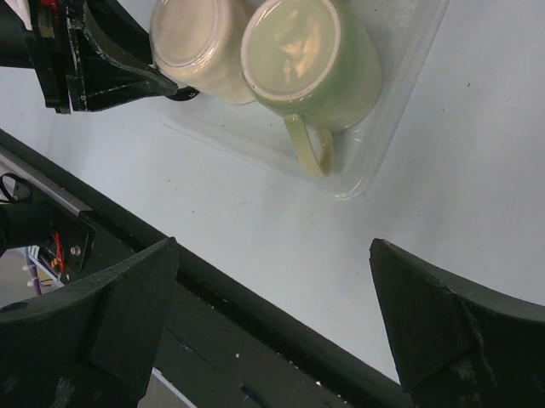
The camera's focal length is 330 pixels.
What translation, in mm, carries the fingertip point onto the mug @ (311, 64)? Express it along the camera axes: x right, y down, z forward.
(23, -105, 57)
